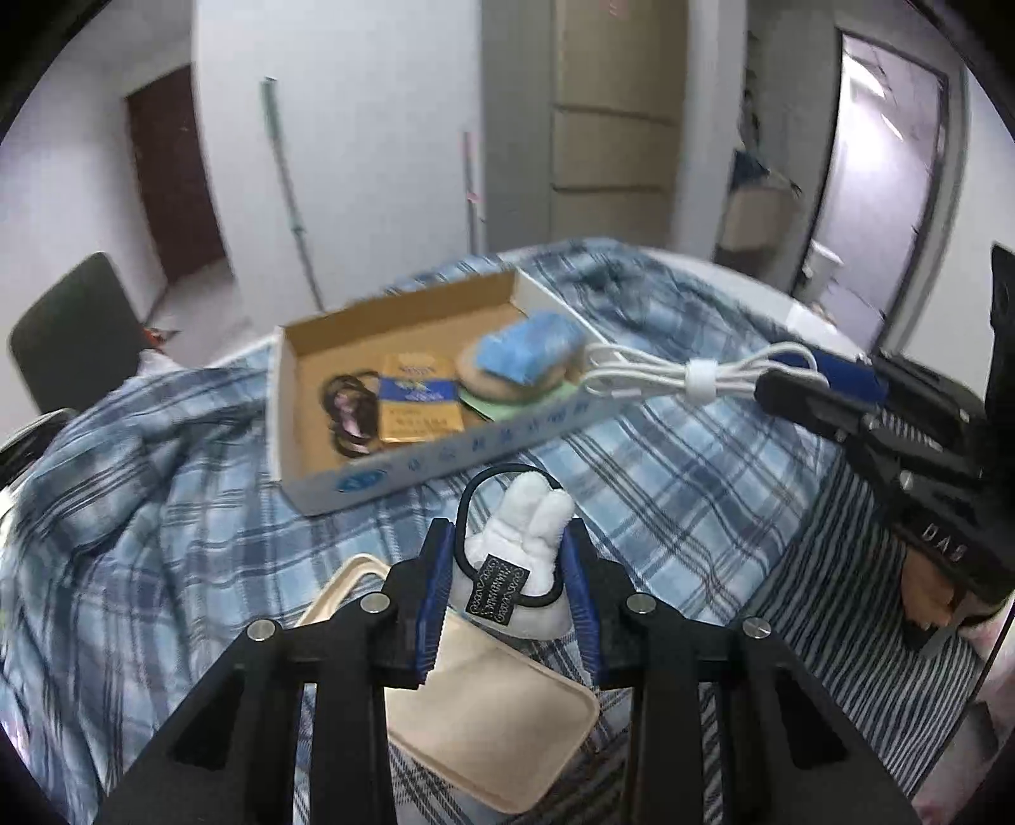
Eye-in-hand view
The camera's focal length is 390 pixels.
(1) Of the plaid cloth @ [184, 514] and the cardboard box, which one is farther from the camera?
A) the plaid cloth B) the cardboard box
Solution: B) the cardboard box
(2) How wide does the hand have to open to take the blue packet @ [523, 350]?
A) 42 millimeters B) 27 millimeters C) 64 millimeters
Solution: A) 42 millimeters
